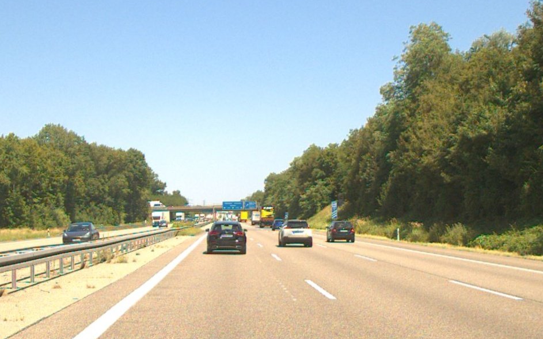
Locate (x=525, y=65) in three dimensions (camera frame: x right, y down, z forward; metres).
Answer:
(15.56, -6.08, 57.73)

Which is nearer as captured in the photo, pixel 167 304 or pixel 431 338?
pixel 431 338

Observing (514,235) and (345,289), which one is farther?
(514,235)

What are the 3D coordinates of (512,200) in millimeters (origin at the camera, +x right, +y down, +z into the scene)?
(15011, 1875, 58240)

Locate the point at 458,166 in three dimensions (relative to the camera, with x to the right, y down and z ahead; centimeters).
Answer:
(1417, -19, 7104)

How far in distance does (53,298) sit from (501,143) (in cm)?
4460

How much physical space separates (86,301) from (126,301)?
792 millimetres

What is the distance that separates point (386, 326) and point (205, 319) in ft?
9.56

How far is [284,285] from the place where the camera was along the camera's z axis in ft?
75.0

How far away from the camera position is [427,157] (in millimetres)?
73631

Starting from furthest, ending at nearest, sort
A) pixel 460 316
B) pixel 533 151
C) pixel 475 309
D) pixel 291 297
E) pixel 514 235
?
pixel 533 151, pixel 514 235, pixel 291 297, pixel 475 309, pixel 460 316

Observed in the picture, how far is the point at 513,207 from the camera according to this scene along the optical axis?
58.0 meters

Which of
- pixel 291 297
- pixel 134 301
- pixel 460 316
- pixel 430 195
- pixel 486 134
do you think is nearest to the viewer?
pixel 460 316

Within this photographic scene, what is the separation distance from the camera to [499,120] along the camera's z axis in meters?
59.9

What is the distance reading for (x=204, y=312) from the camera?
15.8m

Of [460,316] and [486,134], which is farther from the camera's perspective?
[486,134]

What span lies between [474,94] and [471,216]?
9.74 meters

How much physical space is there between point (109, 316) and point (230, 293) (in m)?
5.40

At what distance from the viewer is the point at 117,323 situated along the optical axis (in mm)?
13978

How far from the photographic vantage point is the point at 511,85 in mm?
63814

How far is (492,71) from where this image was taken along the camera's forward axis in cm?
7011

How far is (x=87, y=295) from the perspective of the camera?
19621mm

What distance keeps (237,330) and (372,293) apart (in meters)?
7.61
